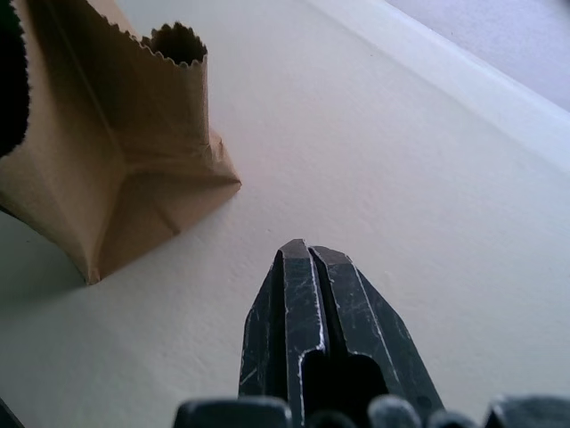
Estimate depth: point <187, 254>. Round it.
About 18 cm.
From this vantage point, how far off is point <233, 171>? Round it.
Close to 20 cm.
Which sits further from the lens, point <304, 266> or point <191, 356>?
The farther one is point <191, 356>.
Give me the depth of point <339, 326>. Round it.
Roughly 6 cm.
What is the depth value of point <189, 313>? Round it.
Somewhere near 17 cm.
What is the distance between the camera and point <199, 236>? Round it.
Approximately 18 cm.
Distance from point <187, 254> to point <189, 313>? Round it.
Just about 3 cm.
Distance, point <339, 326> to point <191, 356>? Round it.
It comes to 12 cm.
